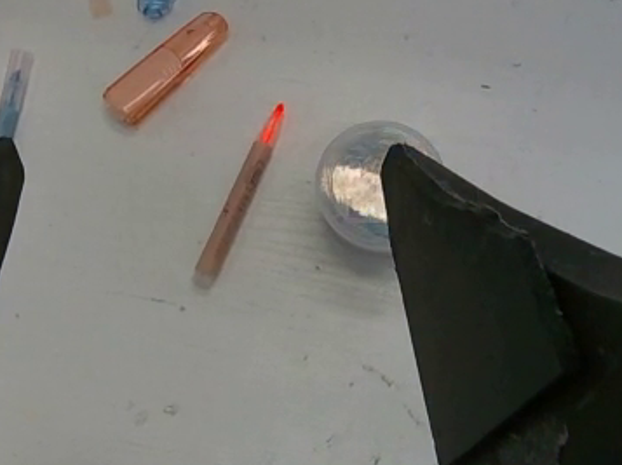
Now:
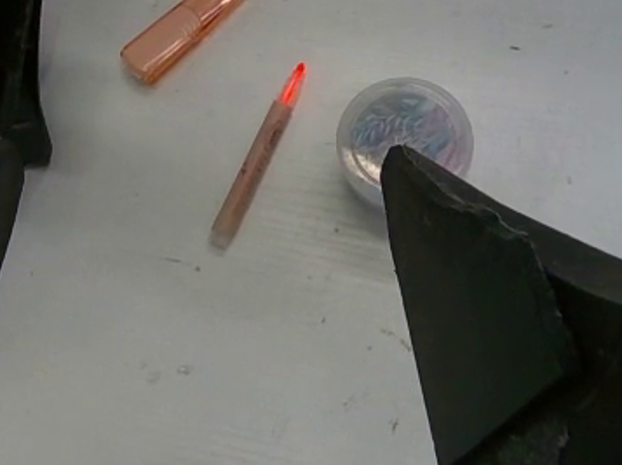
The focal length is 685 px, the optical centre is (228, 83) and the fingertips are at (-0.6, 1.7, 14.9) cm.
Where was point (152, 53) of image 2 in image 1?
[134, 93]
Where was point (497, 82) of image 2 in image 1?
[469, 121]
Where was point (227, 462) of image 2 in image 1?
out of view
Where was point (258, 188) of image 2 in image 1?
[240, 228]
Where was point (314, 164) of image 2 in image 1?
[295, 203]
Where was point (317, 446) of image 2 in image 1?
out of view
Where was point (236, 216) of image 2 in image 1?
[218, 256]
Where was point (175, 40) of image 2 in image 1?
[156, 81]
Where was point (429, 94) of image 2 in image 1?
[404, 135]
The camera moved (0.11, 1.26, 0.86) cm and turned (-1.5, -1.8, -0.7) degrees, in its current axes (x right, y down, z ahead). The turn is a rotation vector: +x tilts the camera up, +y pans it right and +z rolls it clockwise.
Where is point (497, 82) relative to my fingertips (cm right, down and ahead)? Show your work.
Match in image 1: (469, 121)
Lens distortion: small
Corrected for the turn = (469, 121) rotated by (1.5, 1.8, 0.7) degrees = (493, 106)
Disparity in y = 106 - 82 = 24 px
Pixels from centre = 106 - 83 = 23 px
Depth = (focal length * move down - pixels from centre * move ahead) / disparity = (685 * 1.26 - 23 * 0.86) / 24 = (863.1 - 19.78) / 24 = 843.32 / 24 = 35.1 cm
Right of the camera = (x - centre x) * depth / focal length = (497 - 228) * 35.1 / 685 = 13.8 cm
Down from the camera = (y - centre y) * depth / focal length = (82 - 83) * 35.1 / 685 = -0.1 cm
Offset = (right, down, depth) - fingertips = (13.8, -0.1, 35.1) - (-0.6, 1.7, 14.9) = (14.4, -1.8, 20.2) cm
Is that point where the fingertips would close? no
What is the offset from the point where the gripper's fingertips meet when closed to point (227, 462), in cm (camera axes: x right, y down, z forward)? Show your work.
Match in image 1: out of view, so can't triangulate
Depth ≈ 31.2 cm
Right of the camera ≈ -0.1 cm
Down from the camera ≈ 17.5 cm
Offset = (right, down, depth) - fingertips = (-0.1, 17.5, 31.2) - (-0.6, 1.7, 14.9) = (0.5, 15.8, 16.3) cm
Is that point where the fingertips would close? no
